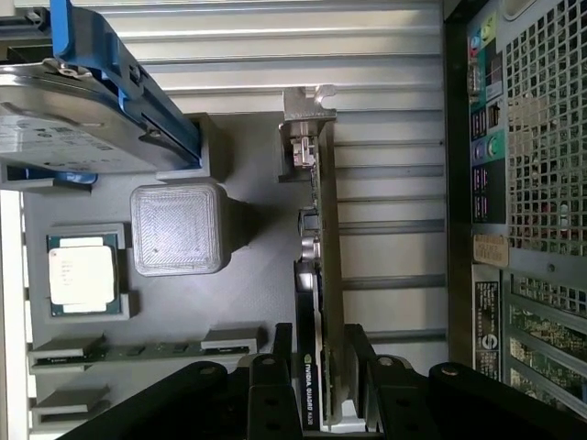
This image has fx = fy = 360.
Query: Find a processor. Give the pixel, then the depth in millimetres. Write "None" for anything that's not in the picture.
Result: x=82, y=276, 234 mm
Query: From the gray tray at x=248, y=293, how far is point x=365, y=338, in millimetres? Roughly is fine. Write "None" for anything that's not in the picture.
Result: 124 mm
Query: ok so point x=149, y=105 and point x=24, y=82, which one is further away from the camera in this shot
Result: point x=149, y=105
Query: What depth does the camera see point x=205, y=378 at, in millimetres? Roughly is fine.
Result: 99 mm
